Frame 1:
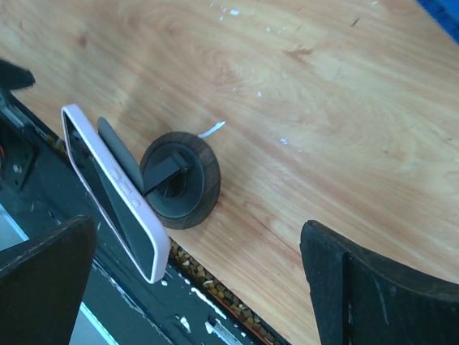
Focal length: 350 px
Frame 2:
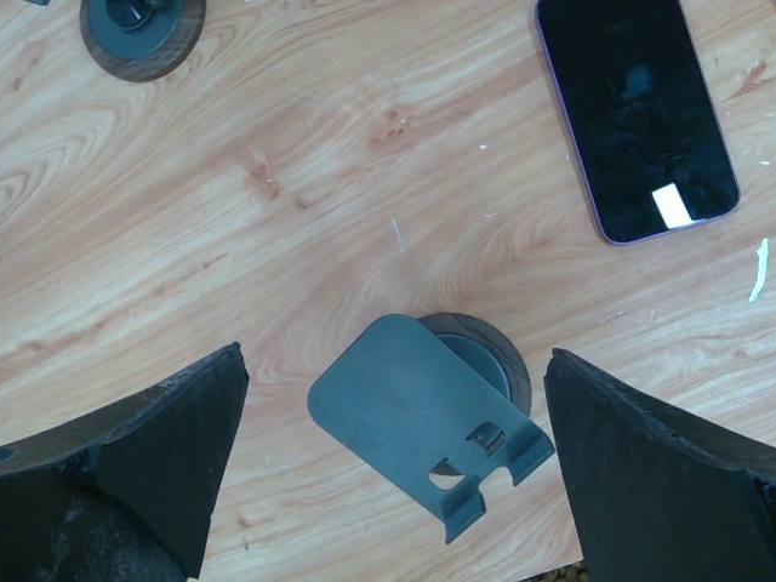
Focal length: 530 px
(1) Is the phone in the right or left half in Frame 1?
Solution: left
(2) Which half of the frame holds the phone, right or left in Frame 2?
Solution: right
